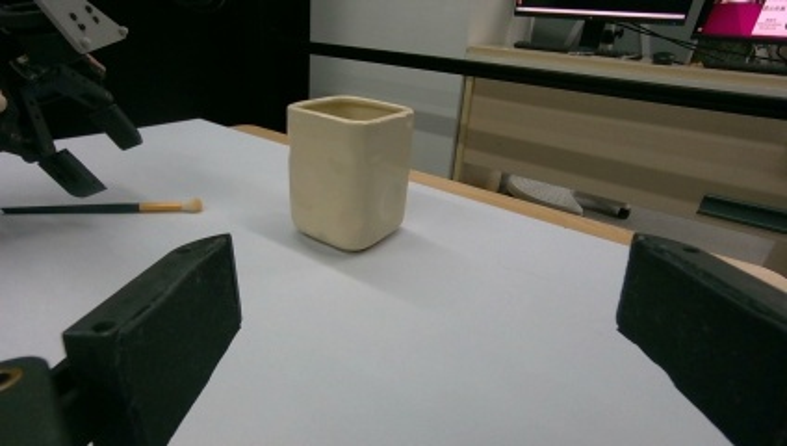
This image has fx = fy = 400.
| the cream square cup width (real) | 3.7 inches |
| the monitor @ column 745, row 21 camera range | 50.5 inches |
| the cream square cup distance to camera | 10.9 inches |
| Euclidean the monitor @ column 745, row 21–the cream square cup @ column 348, row 131 | 64.5 inches |
